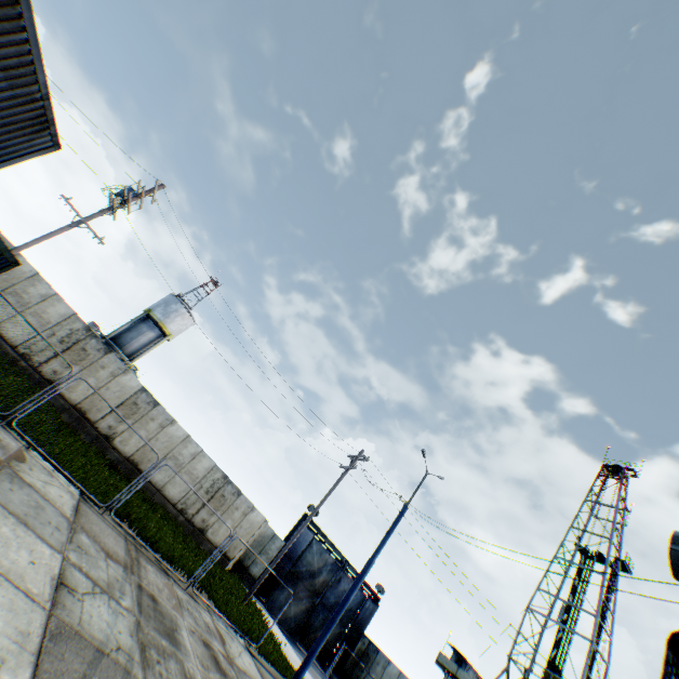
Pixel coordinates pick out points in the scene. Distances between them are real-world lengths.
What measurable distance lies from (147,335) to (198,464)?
20251mm

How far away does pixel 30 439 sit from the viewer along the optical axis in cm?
975

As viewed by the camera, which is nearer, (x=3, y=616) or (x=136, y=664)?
(x=3, y=616)

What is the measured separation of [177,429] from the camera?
19480 mm

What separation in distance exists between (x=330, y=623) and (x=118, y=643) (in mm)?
9959

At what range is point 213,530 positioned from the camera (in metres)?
20.0

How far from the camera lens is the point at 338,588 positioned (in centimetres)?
2774

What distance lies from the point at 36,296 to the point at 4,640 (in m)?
17.5

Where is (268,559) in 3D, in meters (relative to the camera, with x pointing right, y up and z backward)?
(-5.11, -15.73, -24.83)

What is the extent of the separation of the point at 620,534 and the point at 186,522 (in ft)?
145

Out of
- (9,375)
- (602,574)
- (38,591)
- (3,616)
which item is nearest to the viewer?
(3,616)

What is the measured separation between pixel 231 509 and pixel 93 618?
52.2 ft

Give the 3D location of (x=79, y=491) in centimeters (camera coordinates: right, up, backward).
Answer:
(-790, -459, -1048)

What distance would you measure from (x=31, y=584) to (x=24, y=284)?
1659cm

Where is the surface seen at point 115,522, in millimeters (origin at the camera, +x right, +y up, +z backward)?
(-7626, -6202, -11726)

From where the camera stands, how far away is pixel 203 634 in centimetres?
970

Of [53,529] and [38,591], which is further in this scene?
[53,529]

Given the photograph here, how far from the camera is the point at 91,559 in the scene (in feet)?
24.7

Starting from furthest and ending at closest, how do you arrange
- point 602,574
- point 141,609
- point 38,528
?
1. point 602,574
2. point 141,609
3. point 38,528

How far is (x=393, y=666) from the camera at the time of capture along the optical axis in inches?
1030

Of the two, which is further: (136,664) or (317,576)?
(317,576)

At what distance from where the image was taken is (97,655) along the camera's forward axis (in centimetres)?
520

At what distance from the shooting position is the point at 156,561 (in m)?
11.3
